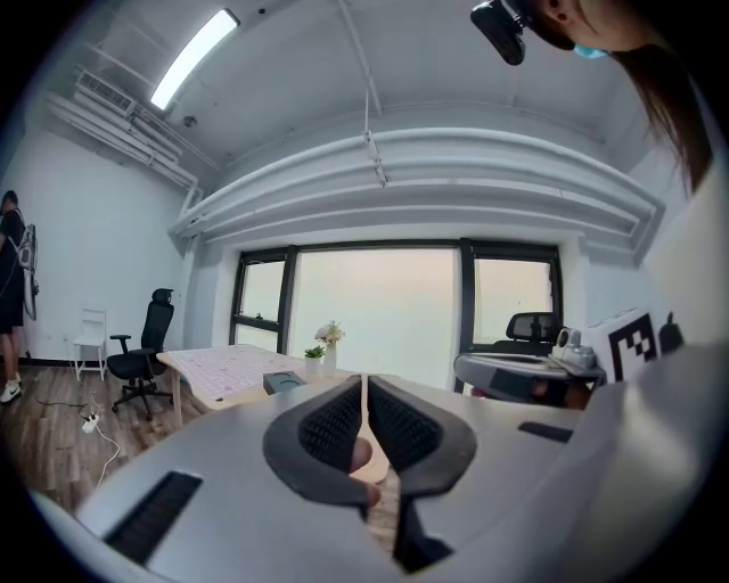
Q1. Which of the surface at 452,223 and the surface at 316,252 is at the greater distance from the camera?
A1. the surface at 316,252

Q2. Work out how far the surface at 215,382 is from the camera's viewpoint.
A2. 61.7 cm

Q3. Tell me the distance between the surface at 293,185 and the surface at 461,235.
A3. 135.7 cm

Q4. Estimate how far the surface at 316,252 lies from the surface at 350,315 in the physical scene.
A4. 77.2 cm

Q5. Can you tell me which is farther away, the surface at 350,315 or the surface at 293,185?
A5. the surface at 350,315

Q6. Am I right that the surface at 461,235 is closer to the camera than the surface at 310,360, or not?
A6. no

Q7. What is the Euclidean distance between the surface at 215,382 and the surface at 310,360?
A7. 53.0 cm

